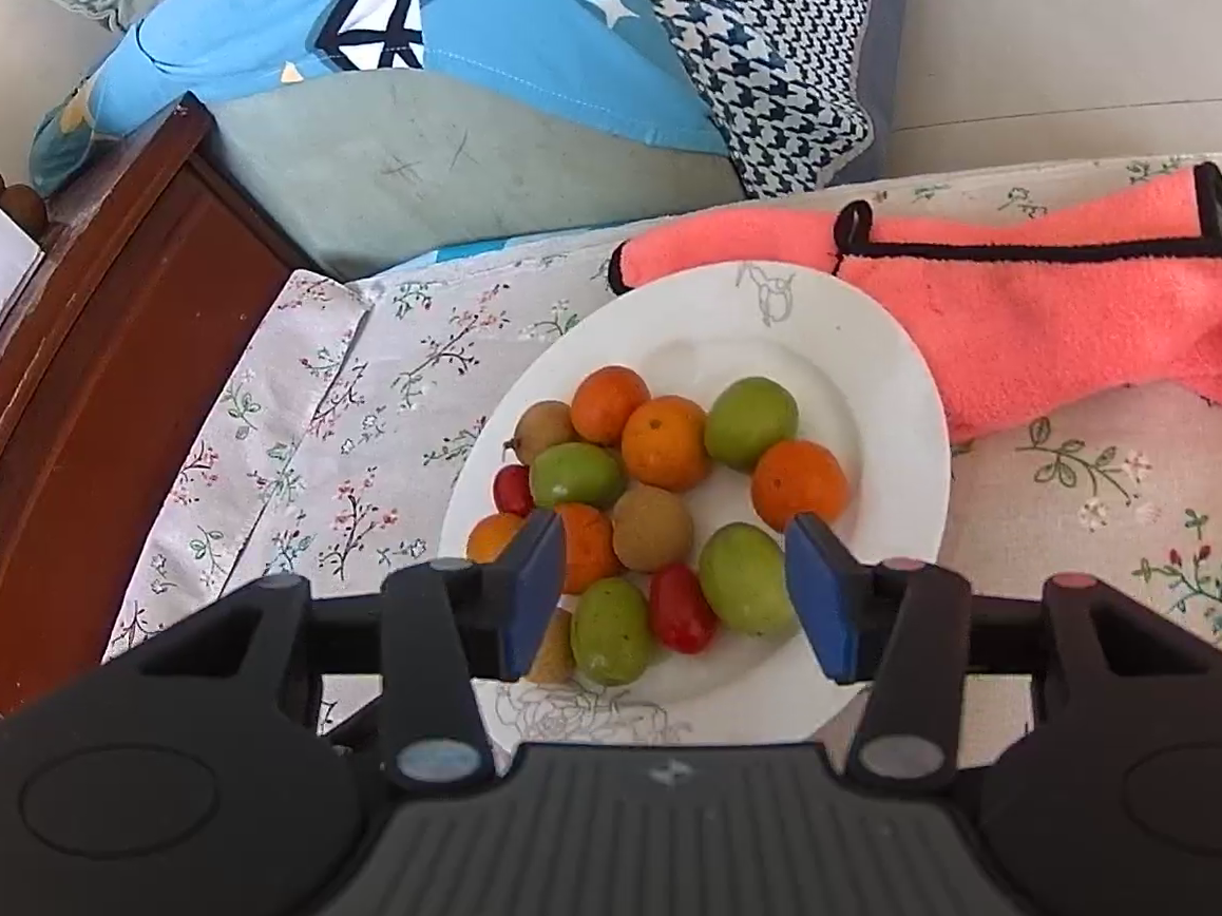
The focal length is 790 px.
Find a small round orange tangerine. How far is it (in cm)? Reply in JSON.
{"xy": [665, 433], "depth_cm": 27.2}
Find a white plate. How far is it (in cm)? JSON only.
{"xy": [693, 332], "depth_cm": 32.4}
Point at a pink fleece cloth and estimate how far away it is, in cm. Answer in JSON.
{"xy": [1157, 280], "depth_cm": 19.9}
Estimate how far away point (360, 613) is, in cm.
8.6
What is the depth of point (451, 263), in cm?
47.6
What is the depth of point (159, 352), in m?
0.431
